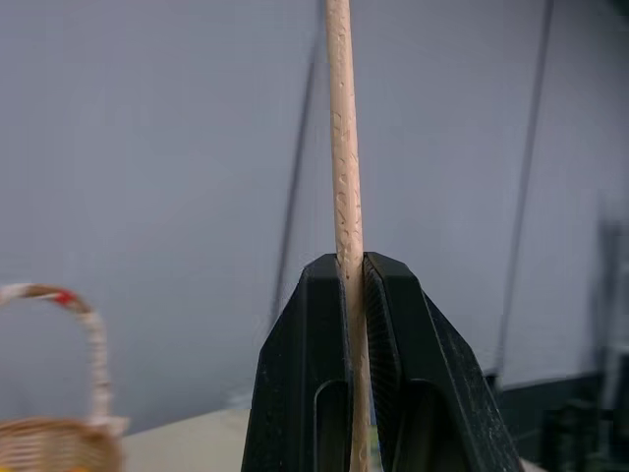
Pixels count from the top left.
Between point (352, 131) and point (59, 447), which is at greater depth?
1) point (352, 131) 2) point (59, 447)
2
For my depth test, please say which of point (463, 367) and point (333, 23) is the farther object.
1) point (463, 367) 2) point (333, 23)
2
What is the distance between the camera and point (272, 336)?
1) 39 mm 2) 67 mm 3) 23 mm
2
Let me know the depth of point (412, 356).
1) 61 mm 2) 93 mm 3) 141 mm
1
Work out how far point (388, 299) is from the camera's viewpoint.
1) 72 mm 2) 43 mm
1
